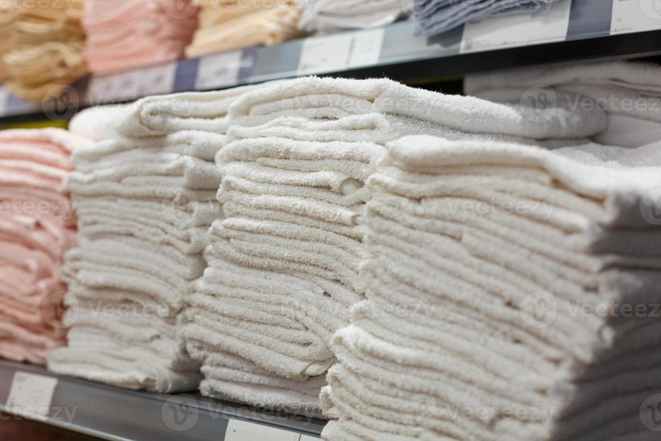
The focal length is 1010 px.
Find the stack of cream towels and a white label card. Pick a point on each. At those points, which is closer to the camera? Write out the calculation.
Stack of cream towels: pixel (313, 222), depth ≈ 95.8 cm
White label card: pixel (324, 53), depth ≈ 118.3 cm
Comparison: 95.8 < 118.3
Closer to the camera: stack of cream towels
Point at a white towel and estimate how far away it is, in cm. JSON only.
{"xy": [404, 108], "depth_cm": 91.2}
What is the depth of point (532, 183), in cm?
78.4
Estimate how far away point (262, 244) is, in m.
1.002
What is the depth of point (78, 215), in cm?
124.4
